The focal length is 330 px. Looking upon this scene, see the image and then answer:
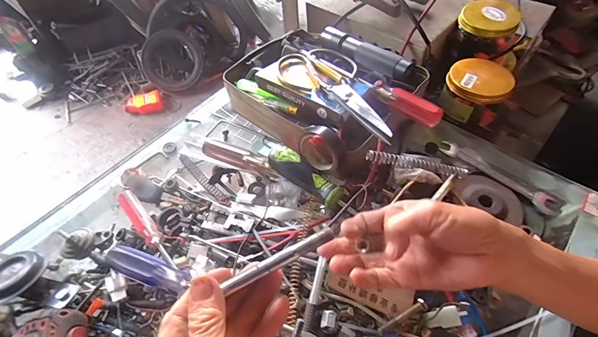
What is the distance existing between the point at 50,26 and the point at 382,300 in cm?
269.9

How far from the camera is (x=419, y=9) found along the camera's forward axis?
0.540 m

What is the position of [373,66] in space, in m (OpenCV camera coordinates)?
(0.101, -0.138, 0.443)

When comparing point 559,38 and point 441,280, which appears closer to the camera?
point 441,280

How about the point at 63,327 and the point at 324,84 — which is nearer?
the point at 63,327

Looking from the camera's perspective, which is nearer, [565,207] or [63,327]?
[63,327]

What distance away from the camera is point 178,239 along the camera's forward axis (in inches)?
14.90

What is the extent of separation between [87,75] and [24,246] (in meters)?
2.148

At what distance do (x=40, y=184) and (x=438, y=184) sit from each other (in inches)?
76.93

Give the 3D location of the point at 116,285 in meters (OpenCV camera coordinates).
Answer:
(-0.189, 0.121, 0.341)

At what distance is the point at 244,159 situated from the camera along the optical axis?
42.7 cm

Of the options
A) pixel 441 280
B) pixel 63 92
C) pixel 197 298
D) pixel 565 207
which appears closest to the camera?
pixel 197 298

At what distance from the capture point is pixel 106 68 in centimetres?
219.0

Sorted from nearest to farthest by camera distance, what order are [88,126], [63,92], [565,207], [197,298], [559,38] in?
[197,298] → [565,207] → [559,38] → [88,126] → [63,92]

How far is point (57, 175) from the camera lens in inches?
66.39

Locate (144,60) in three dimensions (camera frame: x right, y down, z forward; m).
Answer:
(-0.957, -0.672, 2.037)

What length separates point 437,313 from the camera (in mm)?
319

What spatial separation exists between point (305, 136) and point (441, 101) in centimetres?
24.2

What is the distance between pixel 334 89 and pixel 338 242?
198 mm

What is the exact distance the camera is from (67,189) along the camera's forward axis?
1642mm

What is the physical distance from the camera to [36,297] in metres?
0.350

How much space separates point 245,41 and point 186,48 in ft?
1.342

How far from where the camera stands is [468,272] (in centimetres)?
26.1
